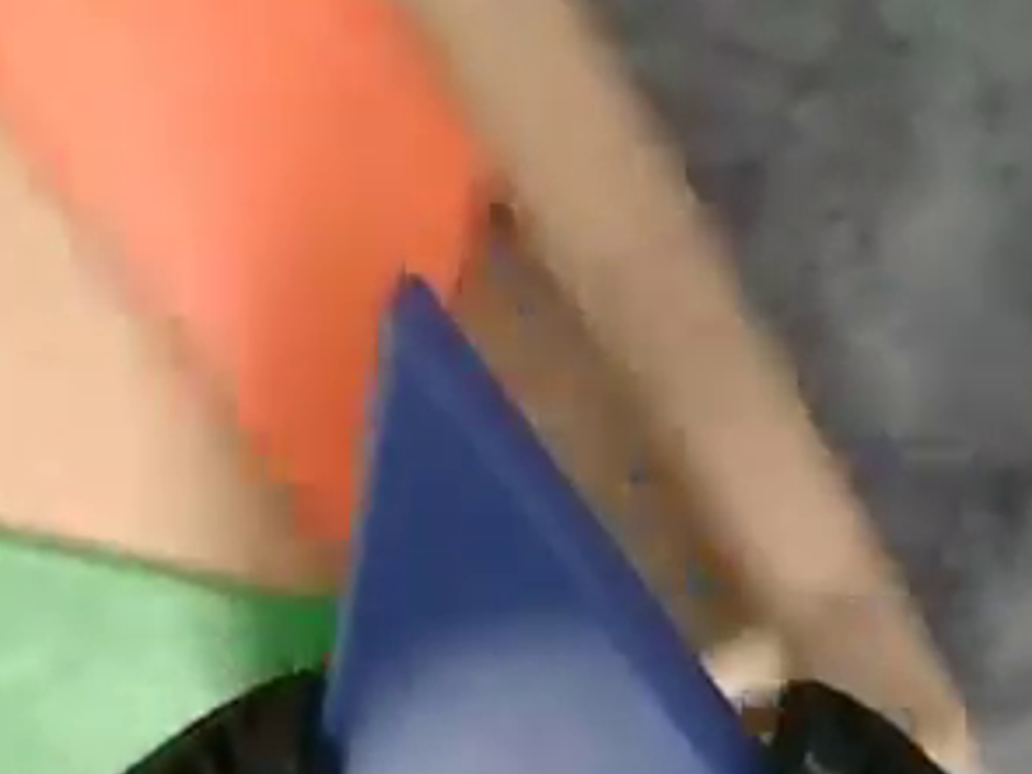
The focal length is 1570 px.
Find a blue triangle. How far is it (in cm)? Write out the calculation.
Position in the image: (554, 772)
Endpoints: (330, 671), (748, 735)
Size in the image = √((748 − 330)² + (735 − 671)²) = 423 px
Actual size ≈ 3.0 cm
Depth = focal length × actual size ÷ size in the image = 1570 × 3.0 ÷ 423 = 11.1 cm
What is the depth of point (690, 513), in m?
0.12
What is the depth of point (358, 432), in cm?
11.7
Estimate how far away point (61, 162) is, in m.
0.11
